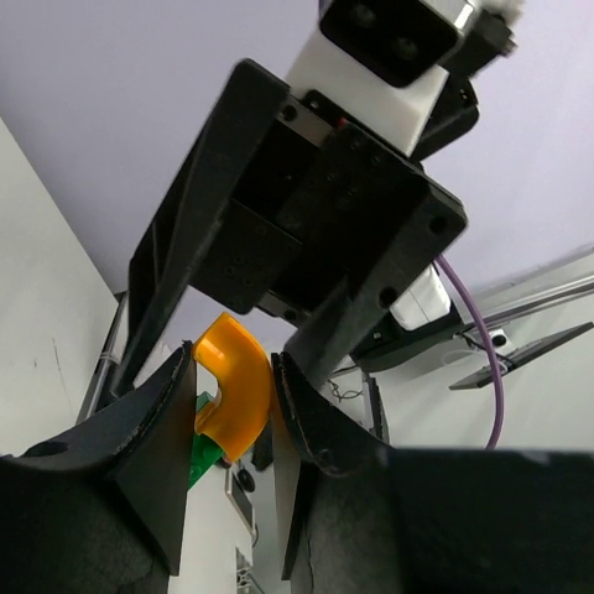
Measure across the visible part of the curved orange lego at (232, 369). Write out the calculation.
True span: about 4.2 cm
Edge pixels: (232, 316), (234, 462)
Span in the image = sqrt((234 - 232)^2 + (462 - 316)^2) = 146 px
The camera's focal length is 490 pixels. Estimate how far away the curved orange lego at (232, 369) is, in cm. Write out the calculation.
Distance = focal length * true span / span in the image = 490 * 4.2 / 146 = 14.1 cm
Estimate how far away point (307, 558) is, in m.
0.068
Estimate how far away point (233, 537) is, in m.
0.977
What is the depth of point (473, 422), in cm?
111.1
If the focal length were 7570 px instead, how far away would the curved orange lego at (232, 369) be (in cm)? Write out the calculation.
Distance = focal length * true span / span in the image = 7570 * 4.2 / 146 = 217.8 cm
